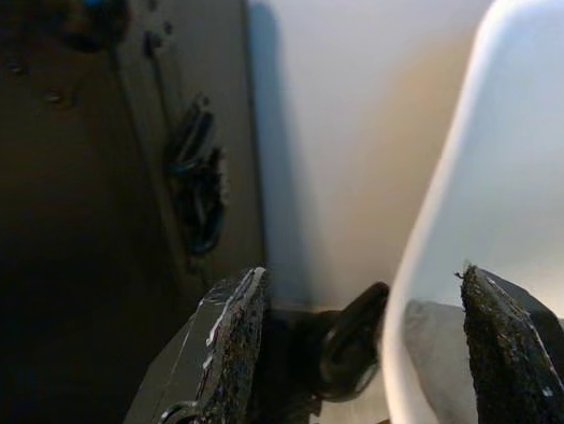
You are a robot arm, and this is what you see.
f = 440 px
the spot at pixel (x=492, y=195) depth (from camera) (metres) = 0.429
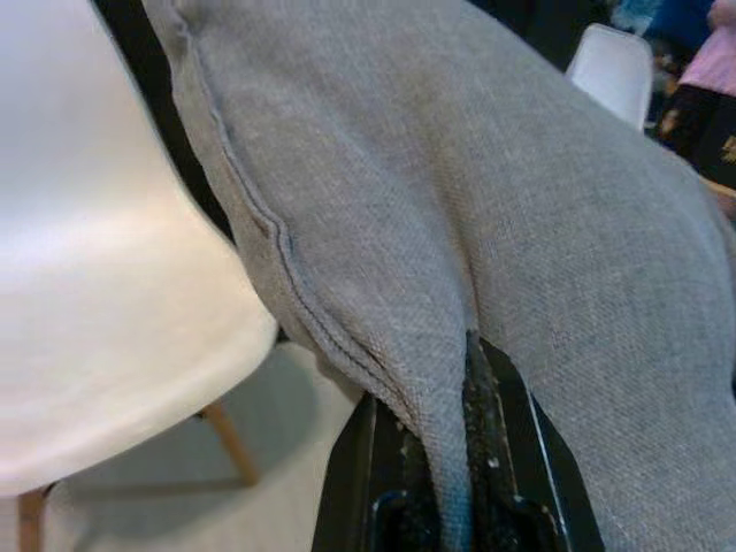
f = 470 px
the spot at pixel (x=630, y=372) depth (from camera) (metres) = 0.107
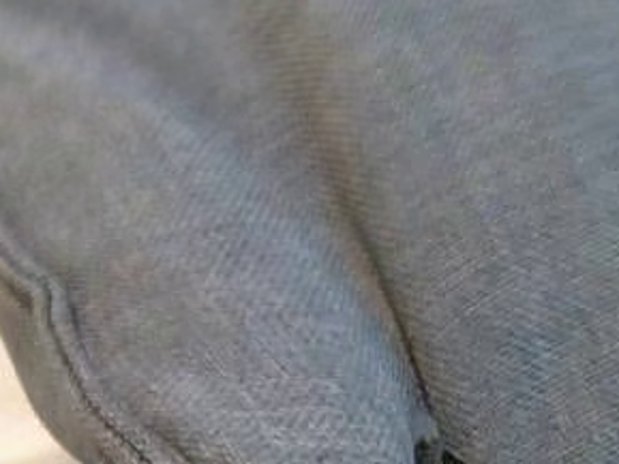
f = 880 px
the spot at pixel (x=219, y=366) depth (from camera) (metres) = 0.088
